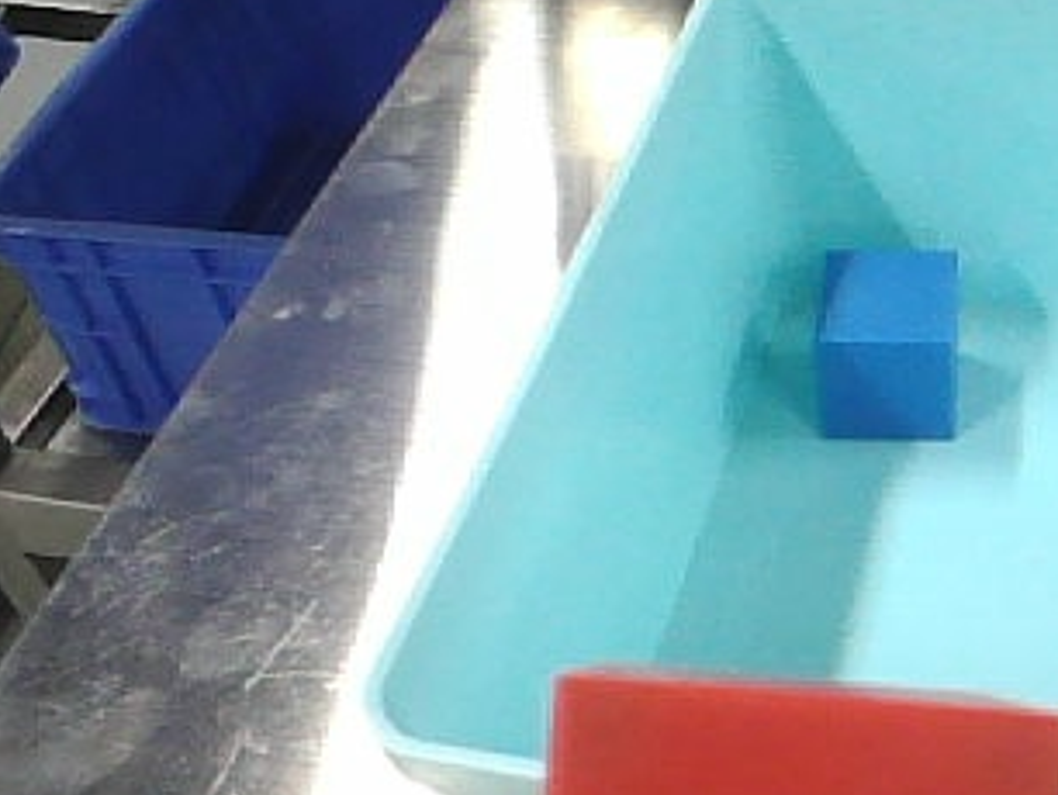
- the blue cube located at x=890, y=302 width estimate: 34 mm
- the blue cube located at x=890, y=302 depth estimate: 424 mm
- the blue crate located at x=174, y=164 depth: 1107 mm
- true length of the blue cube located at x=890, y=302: 48 mm
